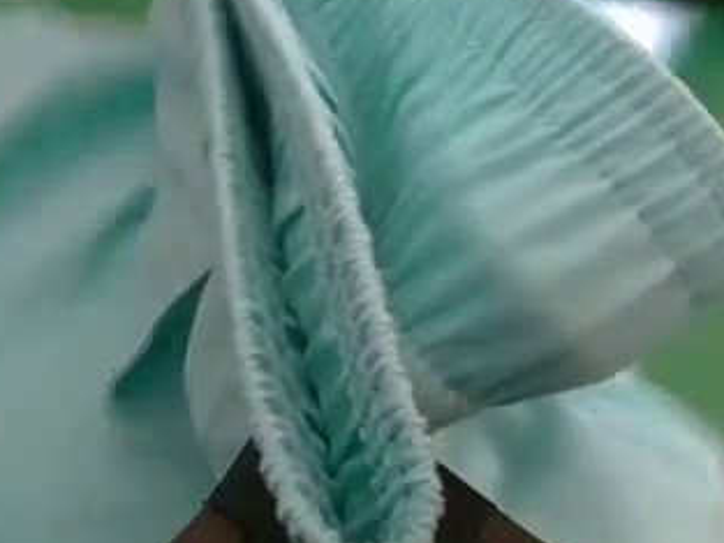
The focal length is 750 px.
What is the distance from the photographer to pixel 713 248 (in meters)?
0.121

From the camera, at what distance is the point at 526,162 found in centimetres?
12.3

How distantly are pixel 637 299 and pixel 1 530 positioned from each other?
15.2cm

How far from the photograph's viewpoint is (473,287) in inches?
4.56

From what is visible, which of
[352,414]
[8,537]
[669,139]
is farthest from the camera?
[8,537]

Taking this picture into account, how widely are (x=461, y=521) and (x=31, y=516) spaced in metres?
0.143

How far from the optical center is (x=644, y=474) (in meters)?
0.251

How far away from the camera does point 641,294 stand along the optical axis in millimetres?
119

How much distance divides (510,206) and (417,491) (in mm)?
55

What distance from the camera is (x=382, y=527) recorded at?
74 mm

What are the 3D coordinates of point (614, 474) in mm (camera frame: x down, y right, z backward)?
(64, 77, -246)

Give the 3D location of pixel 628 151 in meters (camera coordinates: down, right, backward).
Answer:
(-0.018, 0.039, -0.123)

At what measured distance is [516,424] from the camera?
24.4cm

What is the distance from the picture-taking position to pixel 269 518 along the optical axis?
0.227ft

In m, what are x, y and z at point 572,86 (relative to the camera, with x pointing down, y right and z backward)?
(-0.029, 0.032, -0.128)

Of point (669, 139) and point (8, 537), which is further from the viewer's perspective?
point (8, 537)

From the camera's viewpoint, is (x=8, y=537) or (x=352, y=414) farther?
(x=8, y=537)

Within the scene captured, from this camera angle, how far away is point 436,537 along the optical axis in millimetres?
68

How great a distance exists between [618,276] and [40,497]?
0.144 meters

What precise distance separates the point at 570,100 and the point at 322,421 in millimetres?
69

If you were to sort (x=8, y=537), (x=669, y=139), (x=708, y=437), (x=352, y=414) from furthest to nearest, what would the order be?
(x=708, y=437), (x=8, y=537), (x=669, y=139), (x=352, y=414)

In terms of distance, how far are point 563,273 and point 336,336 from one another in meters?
0.040
